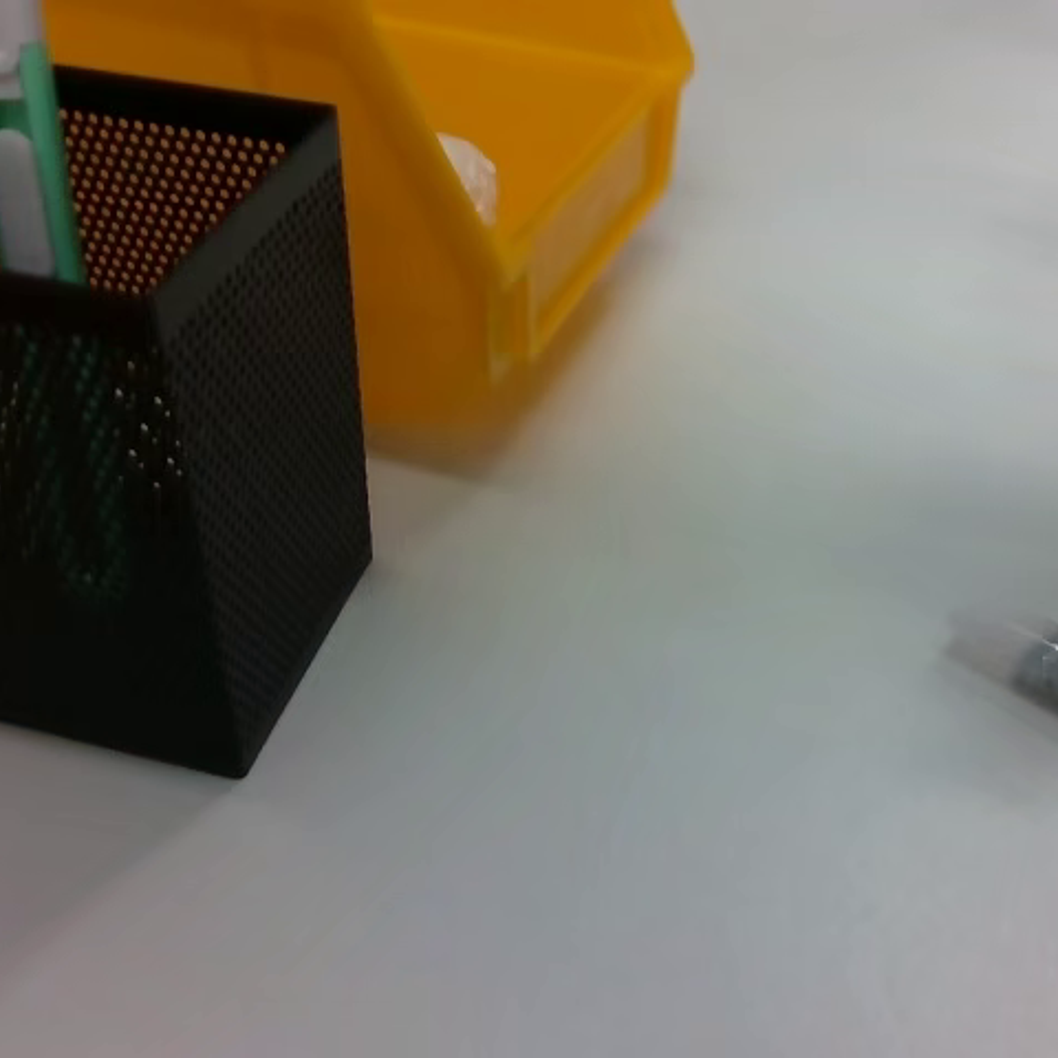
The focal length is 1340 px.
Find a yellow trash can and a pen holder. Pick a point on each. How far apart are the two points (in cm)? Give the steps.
Yellow trash can: at (560, 87), depth ≈ 39.6 cm
Pen holder: at (104, 479), depth ≈ 21.7 cm
Offset in the image plane ≈ 14.5 cm
Depth offset = 39.6 − 21.7 = 17.9 cm
Straight-line distance = √(offset in the image plane² + depth offset²) = √(14.5² + 17.9²) = 23.0 cm
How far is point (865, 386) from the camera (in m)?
0.372
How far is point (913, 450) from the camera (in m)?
0.350
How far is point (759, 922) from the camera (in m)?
0.239
